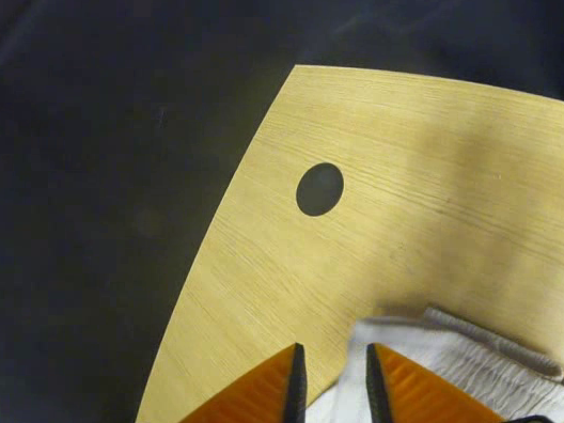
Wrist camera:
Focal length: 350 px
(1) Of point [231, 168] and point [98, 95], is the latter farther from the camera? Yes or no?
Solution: no
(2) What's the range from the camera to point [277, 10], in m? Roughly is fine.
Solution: 0.33
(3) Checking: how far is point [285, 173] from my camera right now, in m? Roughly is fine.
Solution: 0.36
